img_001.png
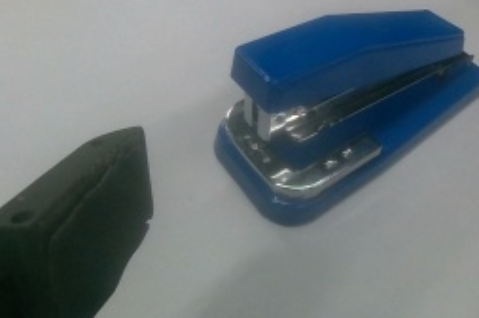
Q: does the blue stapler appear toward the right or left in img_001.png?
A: right
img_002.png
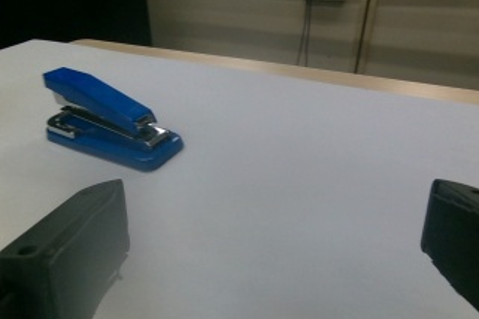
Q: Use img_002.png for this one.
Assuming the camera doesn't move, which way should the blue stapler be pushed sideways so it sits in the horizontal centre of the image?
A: right
